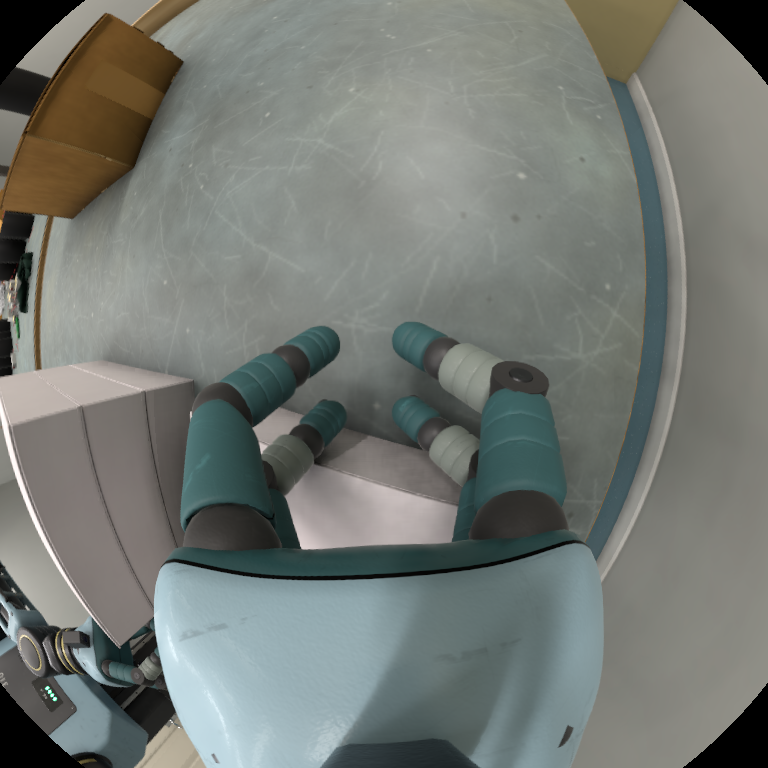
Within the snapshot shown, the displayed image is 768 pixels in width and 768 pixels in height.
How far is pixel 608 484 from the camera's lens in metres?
0.138

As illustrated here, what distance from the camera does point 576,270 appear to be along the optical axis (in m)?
0.126

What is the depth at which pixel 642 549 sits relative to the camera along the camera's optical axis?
24.25 inches

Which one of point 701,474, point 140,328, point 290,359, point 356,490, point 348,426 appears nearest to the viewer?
point 290,359

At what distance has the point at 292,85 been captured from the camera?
13.9cm

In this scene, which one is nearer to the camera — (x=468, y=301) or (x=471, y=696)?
(x=471, y=696)

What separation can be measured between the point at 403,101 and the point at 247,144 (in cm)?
12.1

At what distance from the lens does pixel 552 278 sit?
13.0 centimetres

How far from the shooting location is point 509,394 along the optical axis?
7.0 cm

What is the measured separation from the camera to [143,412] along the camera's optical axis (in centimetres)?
14.9

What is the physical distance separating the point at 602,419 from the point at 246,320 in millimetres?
227

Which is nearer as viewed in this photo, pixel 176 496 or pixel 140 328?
pixel 176 496

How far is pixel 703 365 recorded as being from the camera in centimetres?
49.8

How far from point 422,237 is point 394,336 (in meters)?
0.069

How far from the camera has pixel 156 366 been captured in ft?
0.675

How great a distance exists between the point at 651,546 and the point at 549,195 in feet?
3.691

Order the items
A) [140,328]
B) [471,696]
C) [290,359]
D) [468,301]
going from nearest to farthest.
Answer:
[471,696], [290,359], [468,301], [140,328]

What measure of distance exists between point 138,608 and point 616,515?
1355 millimetres

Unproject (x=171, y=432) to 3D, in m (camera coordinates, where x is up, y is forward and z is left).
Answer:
(-0.036, 0.175, 0.157)

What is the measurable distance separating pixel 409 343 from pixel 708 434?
0.985 m

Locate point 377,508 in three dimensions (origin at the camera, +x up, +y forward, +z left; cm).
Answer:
(-5.4, 11.9, 0.3)

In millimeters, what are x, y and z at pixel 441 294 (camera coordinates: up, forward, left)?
(47, 146, -30)
